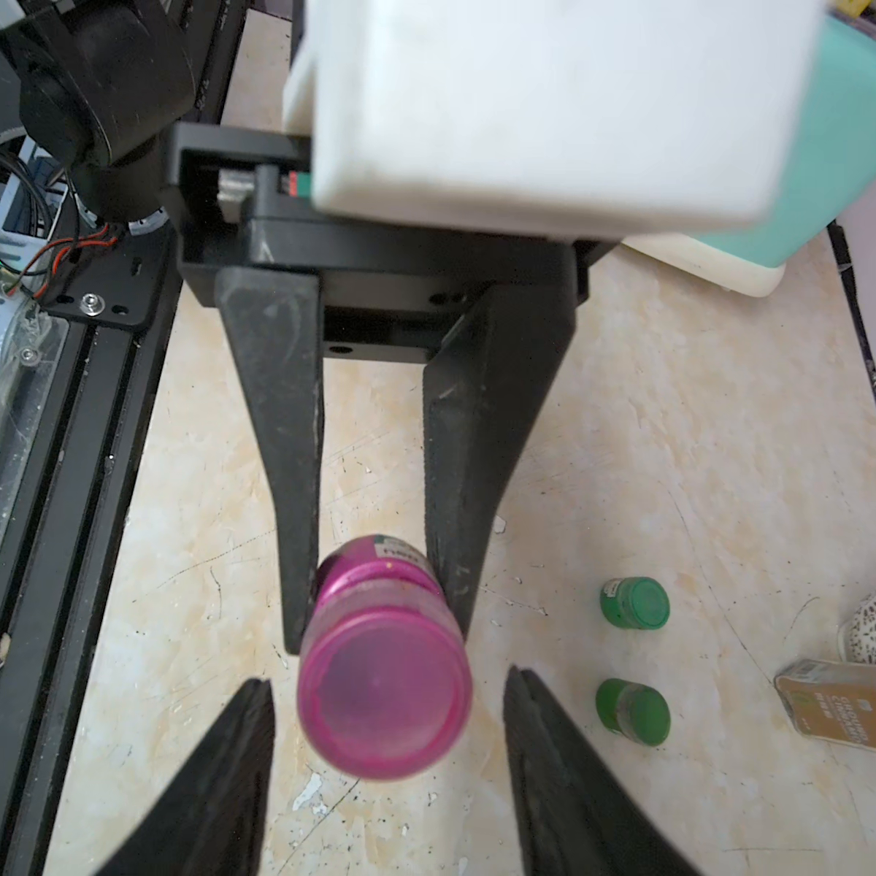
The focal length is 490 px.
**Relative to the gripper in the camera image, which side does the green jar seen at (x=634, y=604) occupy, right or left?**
Right.

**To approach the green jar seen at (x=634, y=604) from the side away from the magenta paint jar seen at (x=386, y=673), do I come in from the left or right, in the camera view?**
Right.

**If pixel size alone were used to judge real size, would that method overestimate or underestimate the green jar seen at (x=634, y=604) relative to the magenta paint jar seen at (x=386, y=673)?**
Underestimate.

